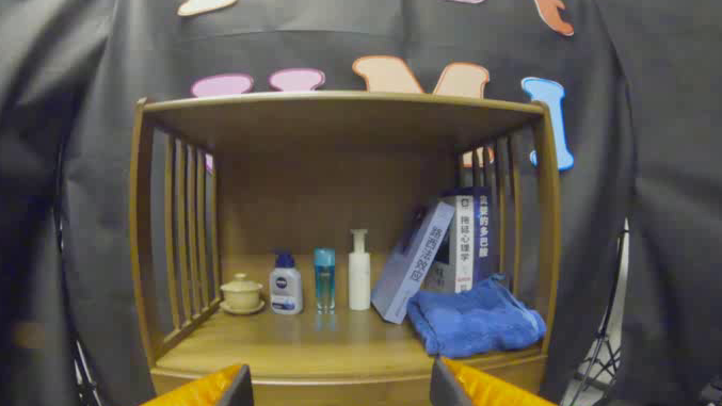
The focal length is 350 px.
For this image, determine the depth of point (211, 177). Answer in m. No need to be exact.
I'd say 0.70 metres.
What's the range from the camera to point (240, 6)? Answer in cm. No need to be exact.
Roughly 102 centimetres.
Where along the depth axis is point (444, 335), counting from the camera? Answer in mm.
Maybe 423 millimetres.
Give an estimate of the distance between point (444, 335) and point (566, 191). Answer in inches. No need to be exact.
About 31 inches, straight-line.
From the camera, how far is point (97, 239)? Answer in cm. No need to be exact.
I'd estimate 80 centimetres.
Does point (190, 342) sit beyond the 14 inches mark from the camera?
yes
